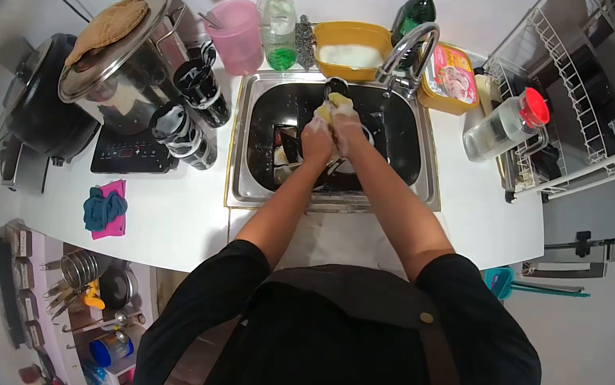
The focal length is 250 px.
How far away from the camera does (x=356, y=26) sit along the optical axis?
1.635ft

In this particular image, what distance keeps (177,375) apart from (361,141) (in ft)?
1.339

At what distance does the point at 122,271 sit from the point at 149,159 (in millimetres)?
1071

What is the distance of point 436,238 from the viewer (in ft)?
1.087

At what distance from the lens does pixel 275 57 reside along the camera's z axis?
50.7 cm

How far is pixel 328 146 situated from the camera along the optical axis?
42.9 cm

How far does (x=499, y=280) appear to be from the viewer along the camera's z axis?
3.929 ft

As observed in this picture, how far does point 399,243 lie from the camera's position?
357mm

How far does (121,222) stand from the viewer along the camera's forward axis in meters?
0.473

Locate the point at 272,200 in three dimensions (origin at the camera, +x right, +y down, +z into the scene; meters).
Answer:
(-0.057, 0.013, 0.399)

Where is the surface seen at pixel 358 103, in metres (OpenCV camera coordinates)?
(0.138, -0.242, 0.627)

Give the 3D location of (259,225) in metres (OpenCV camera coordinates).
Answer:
(-0.074, 0.051, 0.370)

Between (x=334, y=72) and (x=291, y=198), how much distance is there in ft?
0.982

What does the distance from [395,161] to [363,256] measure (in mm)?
345

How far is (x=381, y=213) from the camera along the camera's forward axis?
1.261 ft

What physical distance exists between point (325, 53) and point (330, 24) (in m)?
0.080

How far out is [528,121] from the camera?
0.296 meters

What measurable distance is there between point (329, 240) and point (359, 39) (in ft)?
1.607
